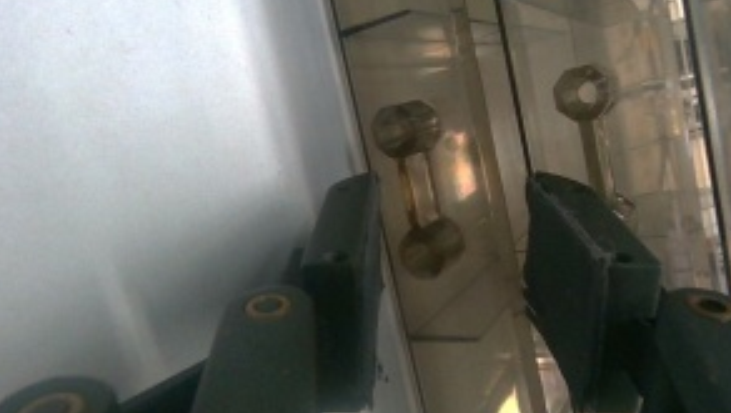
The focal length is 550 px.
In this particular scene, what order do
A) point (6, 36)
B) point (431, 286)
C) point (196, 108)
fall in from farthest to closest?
1. point (431, 286)
2. point (196, 108)
3. point (6, 36)

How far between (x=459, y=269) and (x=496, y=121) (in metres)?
0.03

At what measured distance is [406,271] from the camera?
0.376 feet

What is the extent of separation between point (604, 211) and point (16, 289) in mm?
80

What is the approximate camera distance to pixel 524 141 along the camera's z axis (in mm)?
94

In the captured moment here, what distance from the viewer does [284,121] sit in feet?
0.35

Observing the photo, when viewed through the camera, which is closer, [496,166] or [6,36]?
[6,36]

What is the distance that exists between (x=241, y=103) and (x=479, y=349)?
69 mm

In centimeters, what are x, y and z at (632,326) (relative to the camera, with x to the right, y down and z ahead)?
(3.6, 1.6, 7.1)

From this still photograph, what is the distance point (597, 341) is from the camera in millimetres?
72

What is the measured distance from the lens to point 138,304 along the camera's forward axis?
81 mm

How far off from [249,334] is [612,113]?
64 millimetres

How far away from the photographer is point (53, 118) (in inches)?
2.90

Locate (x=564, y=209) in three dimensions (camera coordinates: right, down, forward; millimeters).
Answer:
(31, 0, 83)

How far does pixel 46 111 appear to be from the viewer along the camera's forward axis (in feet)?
0.24

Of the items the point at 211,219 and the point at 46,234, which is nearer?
the point at 46,234

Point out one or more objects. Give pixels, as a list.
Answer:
- small clear dumbbell-shaped drawer handle [416, 188]

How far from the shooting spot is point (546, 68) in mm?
88
